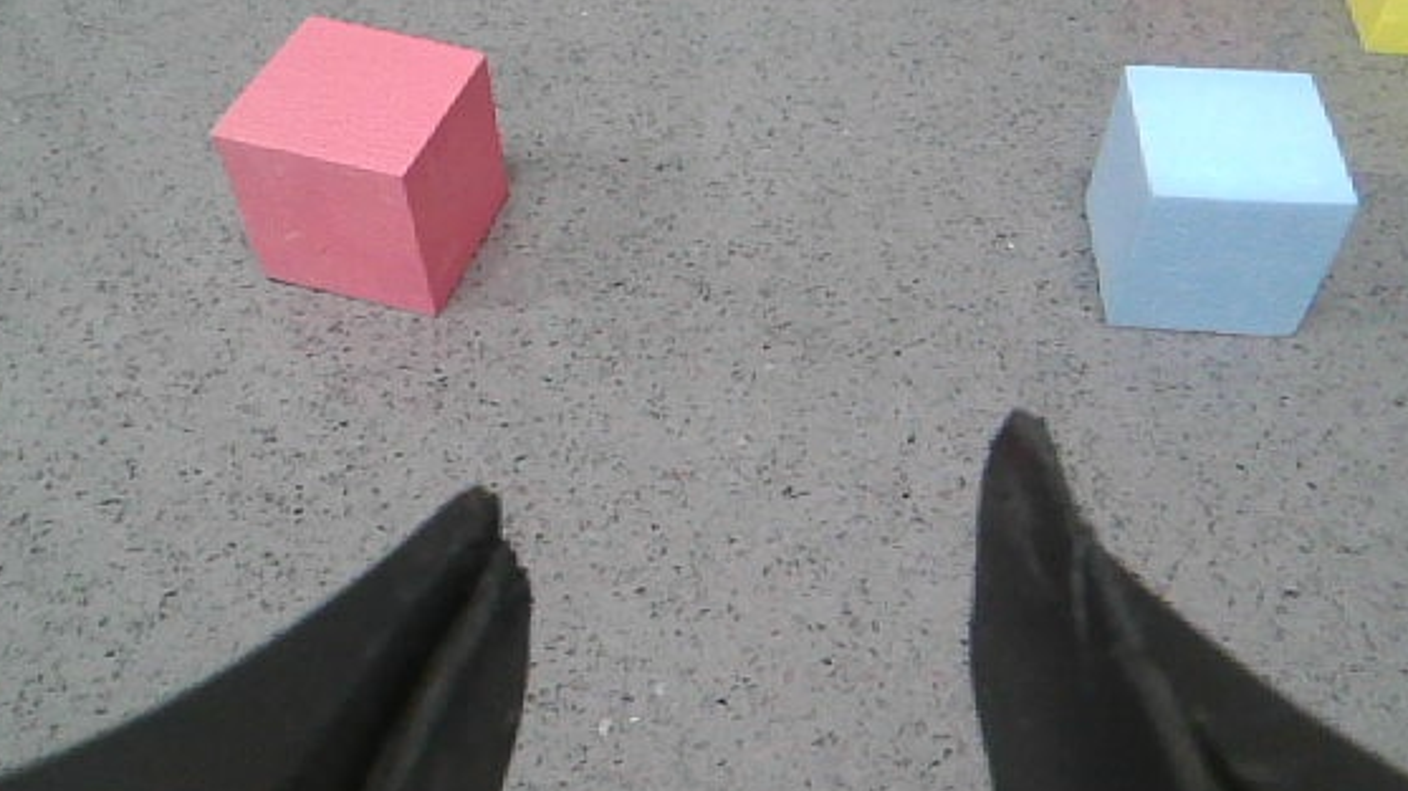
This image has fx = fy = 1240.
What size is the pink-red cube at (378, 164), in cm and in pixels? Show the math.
Physical span ≈ 9.6 cm
Endpoints: (217, 128), (507, 194)
Span in pixels = √((507 - 217)² + (194 - 128)²) = 297 px
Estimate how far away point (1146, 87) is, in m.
0.39
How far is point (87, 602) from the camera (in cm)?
32.6
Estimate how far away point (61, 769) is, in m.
0.07
